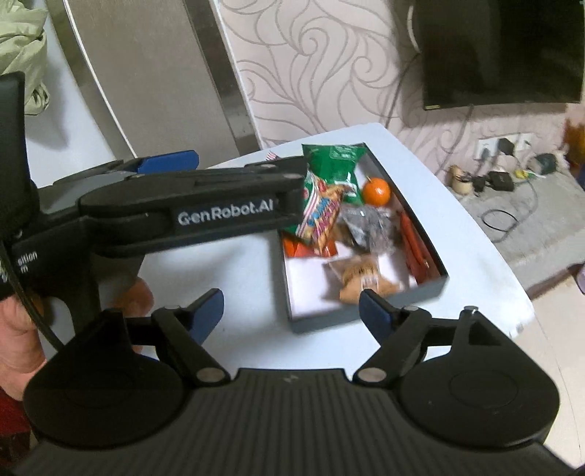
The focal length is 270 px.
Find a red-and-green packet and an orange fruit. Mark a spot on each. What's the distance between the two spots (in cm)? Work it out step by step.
Red-and-green packet: at (320, 212), depth ~ 30.5 cm
Orange fruit: at (377, 190), depth ~ 36.4 cm
Gap across the image ~ 9.3 cm
Depth gap = 36.4 - 30.5 = 5.9 cm
Straight-line distance = sqrt(gap across the image**2 + depth gap**2) = sqrt(9.3**2 + 5.9**2) = 11.0 cm
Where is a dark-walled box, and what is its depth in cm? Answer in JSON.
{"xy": [341, 315], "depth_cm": 26.1}
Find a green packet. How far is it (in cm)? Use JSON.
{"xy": [335, 167], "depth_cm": 38.2}
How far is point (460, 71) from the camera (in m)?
0.524
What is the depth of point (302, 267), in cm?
34.4
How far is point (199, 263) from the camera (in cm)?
39.3
